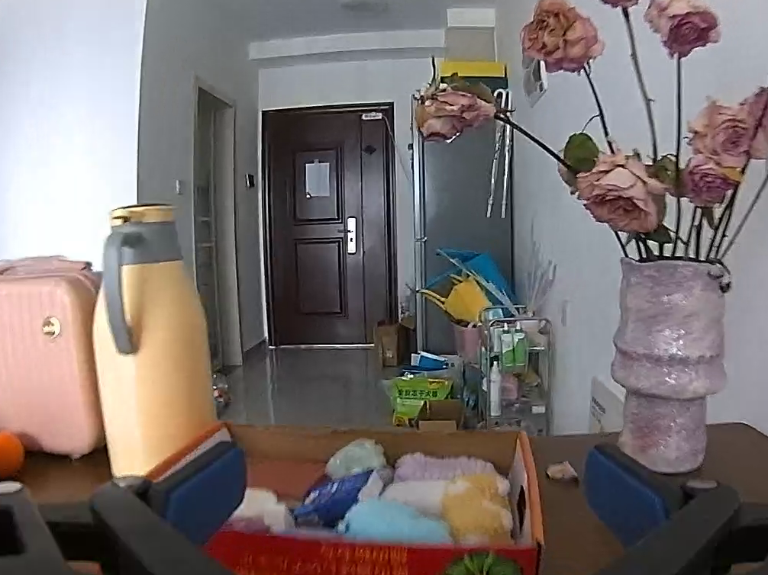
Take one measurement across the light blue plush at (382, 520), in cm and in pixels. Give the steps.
Actual size ~ 7.6 cm
Opposite edges: (345, 518), (445, 524)
Size in pixels = sqrt((445 - 345)**2 + (524 - 518)**2) = 100 px
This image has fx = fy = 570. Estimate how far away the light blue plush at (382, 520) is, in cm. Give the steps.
Distance = focal length * actual size / size in pixels = 570 * 7.6 / 100 = 43.3 cm
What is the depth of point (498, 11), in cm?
329.5
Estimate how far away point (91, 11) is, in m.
2.503
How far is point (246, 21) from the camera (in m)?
3.856
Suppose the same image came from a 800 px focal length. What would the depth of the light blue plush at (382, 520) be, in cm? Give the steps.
Distance = focal length * actual size / size in pixels = 800 * 7.6 / 100 = 60.8 cm
